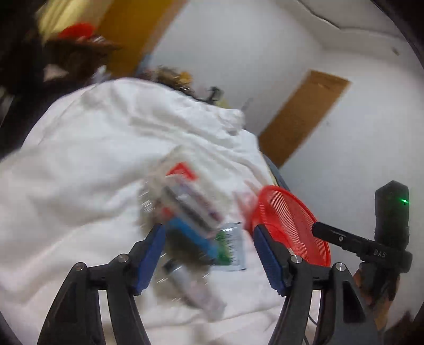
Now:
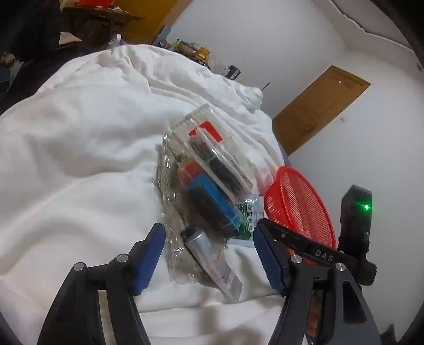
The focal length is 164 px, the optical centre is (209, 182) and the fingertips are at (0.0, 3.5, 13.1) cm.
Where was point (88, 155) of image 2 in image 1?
[80, 207]
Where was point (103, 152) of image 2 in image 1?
[92, 203]
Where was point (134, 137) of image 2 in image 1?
[118, 186]
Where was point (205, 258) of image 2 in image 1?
[184, 286]
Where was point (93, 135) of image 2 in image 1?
[83, 188]
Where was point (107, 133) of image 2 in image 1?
[94, 187]
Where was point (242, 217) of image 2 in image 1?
[220, 246]
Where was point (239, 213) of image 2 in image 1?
[216, 244]
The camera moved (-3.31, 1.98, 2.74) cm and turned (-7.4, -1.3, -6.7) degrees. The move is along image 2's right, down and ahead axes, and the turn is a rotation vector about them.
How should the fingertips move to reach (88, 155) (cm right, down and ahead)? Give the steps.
In image 1: (80, 207)
Lens distortion: too large to triangulate
Depth ~ 13.0 cm
Right of the camera ~ -12.2 cm
Down from the camera ~ -2.7 cm
Offset = (right, down, depth) - fingertips = (-12.2, -2.7, 13.0) - (0.0, 3.5, 13.1) = (-12.2, -6.2, -0.1) cm
Between the fingers? no
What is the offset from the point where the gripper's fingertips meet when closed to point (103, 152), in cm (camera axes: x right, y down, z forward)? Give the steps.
In image 1: (92, 203)
Lens distortion: too large to triangulate
Depth ~ 14.4 cm
Right of the camera ~ -11.2 cm
Down from the camera ~ -3.1 cm
Offset = (right, down, depth) - fingertips = (-11.2, -3.1, 14.4) - (0.0, 3.5, 13.1) = (-11.2, -6.6, 1.3) cm
Between the fingers? no
